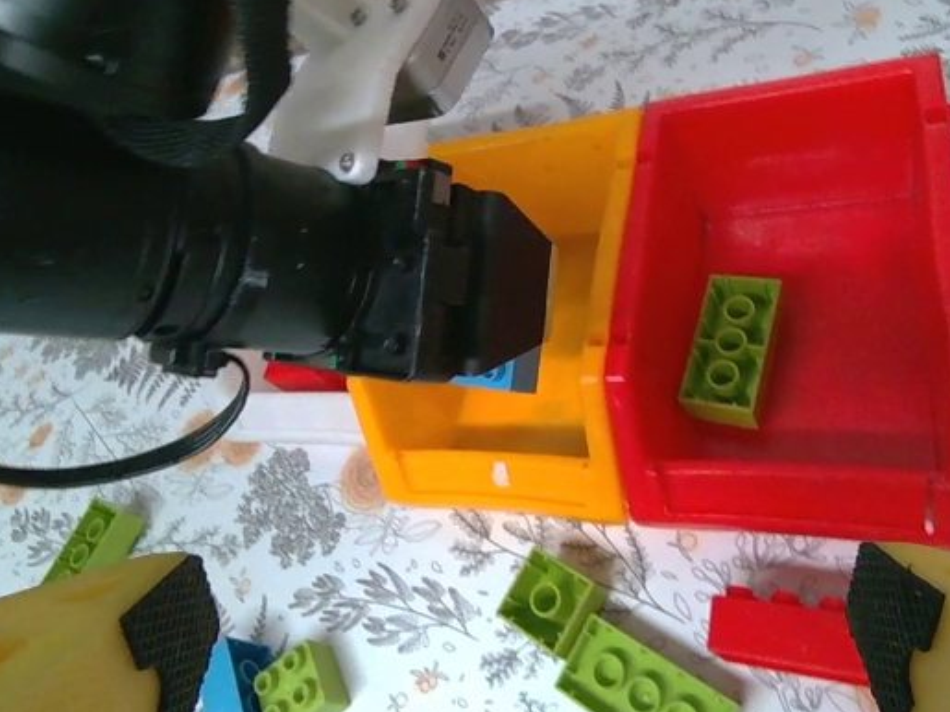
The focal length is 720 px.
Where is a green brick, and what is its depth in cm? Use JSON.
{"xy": [550, 598], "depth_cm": 29.7}
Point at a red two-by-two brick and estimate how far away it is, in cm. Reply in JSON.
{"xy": [781, 635], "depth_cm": 24.0}
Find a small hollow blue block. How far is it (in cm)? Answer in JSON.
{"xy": [231, 709], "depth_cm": 31.4}
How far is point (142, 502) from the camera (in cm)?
45.3
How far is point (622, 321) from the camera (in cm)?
27.5
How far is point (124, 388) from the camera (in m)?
0.526
